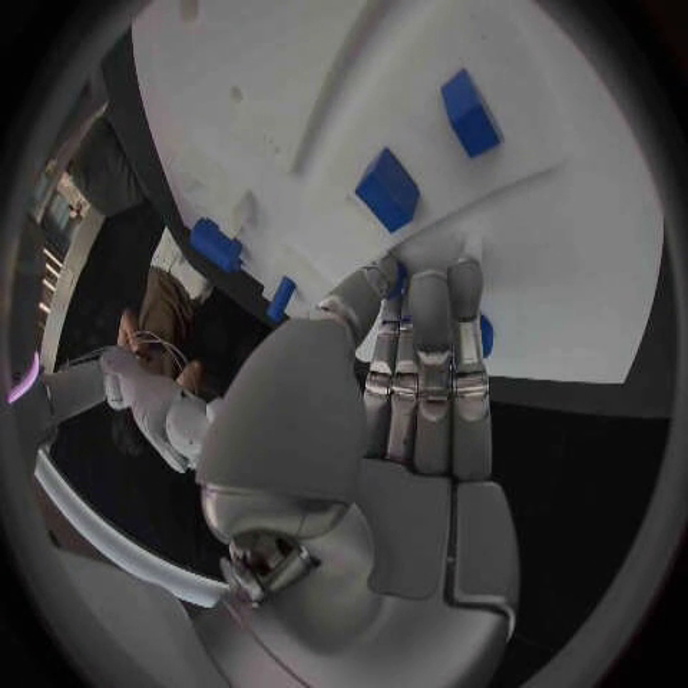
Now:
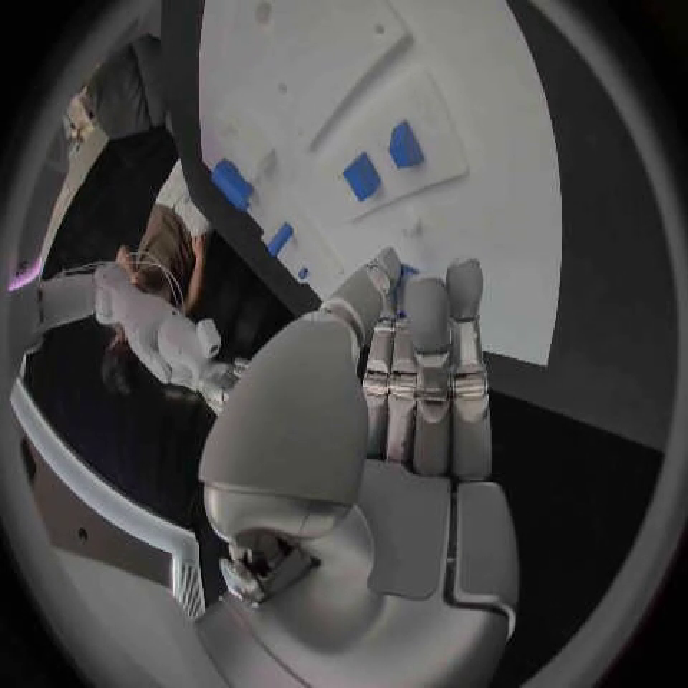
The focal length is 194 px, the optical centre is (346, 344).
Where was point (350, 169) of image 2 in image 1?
[367, 183]
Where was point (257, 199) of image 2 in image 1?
[248, 255]
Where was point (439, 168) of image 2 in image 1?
[523, 155]
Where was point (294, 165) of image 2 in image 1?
[280, 202]
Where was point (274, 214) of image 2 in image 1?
[271, 268]
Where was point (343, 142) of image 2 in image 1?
[344, 143]
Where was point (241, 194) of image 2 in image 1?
[226, 253]
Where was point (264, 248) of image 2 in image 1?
[267, 305]
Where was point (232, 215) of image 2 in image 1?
[225, 275]
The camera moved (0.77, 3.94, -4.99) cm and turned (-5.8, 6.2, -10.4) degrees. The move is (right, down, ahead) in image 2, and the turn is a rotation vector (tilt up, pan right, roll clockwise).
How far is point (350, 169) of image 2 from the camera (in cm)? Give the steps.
Same point in image 1: (367, 183)
Lens distortion: too large to triangulate
Depth by eye ≈ 10.5 cm
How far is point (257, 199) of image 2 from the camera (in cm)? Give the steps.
Same point in image 1: (248, 255)
Lens distortion: too large to triangulate
Depth by eye ≈ 24.3 cm
